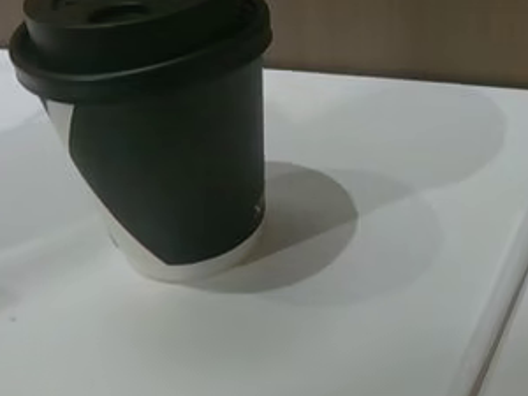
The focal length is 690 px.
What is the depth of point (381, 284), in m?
0.280
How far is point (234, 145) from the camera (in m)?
0.245
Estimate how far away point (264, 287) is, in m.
0.281
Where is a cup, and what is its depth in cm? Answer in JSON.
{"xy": [139, 44], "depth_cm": 20.6}
